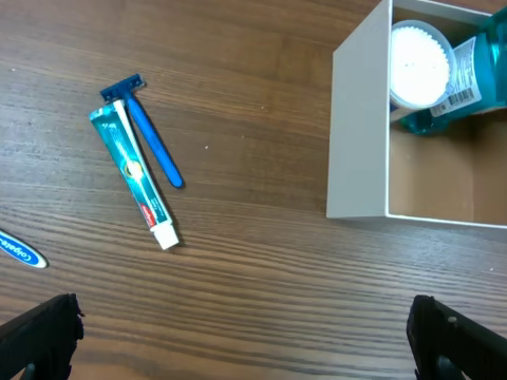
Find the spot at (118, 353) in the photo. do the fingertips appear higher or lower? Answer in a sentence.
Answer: The fingertips are higher in the photo.
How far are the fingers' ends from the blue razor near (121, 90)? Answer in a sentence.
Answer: Distance is 28.3 cm.
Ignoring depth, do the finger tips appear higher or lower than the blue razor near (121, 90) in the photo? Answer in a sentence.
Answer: The finger tips are lower in the photo.
